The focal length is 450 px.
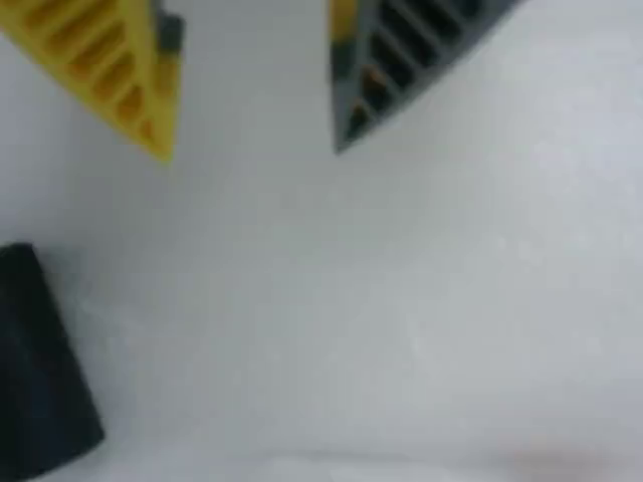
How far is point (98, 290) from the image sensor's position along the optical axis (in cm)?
17.6

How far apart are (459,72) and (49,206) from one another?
177 mm

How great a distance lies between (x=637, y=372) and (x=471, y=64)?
0.430 ft

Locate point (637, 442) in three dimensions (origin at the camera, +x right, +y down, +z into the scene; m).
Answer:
(0.103, 0.066, 0.147)

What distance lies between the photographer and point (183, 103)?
0.194m

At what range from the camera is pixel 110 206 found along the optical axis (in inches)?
7.27

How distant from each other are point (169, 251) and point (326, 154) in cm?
7.3

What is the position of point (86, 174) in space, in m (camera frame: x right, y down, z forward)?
(-0.097, -0.027, 0.189)

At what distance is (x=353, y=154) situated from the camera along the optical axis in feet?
0.598

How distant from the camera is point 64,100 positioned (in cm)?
19.9

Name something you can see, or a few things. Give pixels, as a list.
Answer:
- loose black sleeve (35, 372)

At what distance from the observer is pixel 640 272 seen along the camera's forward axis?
6.39 inches

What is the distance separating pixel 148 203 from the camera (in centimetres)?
18.3

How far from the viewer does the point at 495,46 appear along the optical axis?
19.2cm
